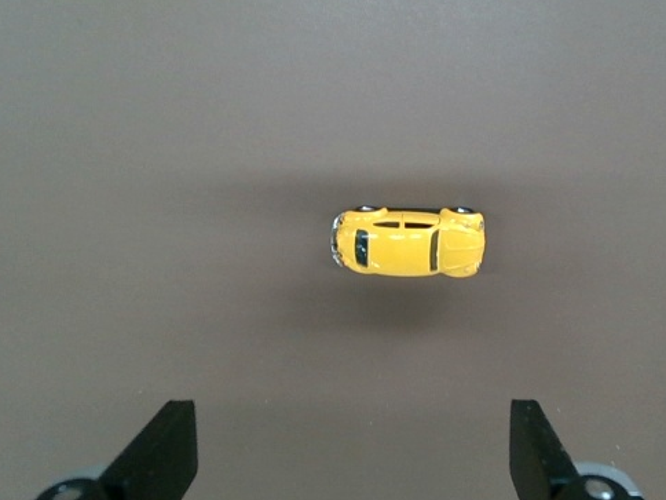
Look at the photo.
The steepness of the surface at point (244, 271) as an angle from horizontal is 0 degrees.
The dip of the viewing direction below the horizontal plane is 71 degrees.
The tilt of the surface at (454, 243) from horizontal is 9 degrees.
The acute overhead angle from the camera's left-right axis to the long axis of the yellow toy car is 0 degrees.
